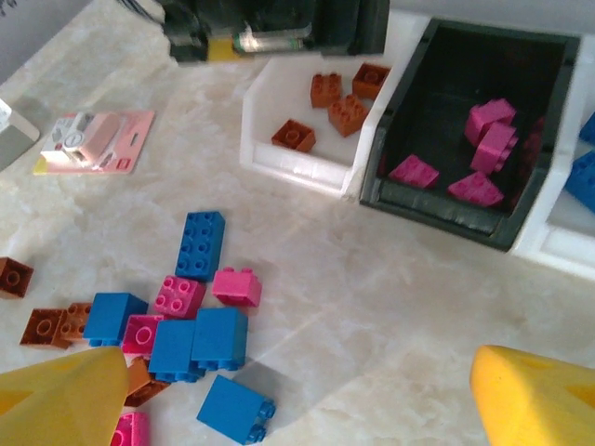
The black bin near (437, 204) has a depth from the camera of twenty-eight centimetres.
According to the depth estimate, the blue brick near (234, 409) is twenty-five centimetres from the camera.
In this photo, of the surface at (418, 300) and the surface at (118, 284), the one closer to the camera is the surface at (418, 300).
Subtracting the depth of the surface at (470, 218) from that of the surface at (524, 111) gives eight centimetres.
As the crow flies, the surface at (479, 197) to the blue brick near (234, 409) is twenty-five centimetres.
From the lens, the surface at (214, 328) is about twenty-eight centimetres away.
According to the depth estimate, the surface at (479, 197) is thirty centimetres from the camera.
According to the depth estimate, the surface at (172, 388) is twenty-nine centimetres from the camera.
